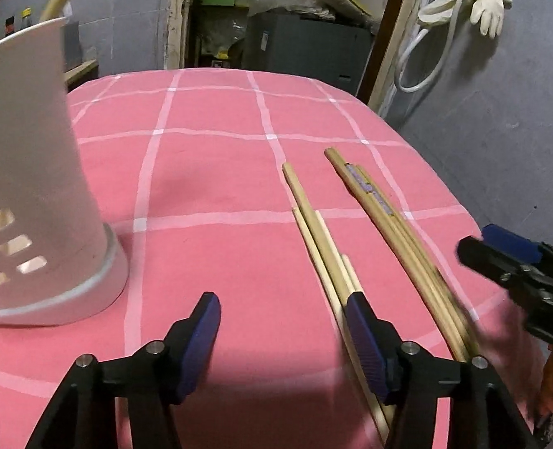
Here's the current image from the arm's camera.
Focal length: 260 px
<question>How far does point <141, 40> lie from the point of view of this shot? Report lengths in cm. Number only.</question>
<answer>48.7</answer>
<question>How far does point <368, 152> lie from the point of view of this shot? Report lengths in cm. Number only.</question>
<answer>25.0</answer>
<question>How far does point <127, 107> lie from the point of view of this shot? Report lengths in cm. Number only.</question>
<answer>22.4</answer>
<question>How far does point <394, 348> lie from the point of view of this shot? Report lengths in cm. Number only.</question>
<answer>7.5</answer>
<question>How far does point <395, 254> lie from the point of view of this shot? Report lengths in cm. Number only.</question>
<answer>16.5</answer>
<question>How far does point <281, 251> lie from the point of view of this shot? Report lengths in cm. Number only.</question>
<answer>15.2</answer>
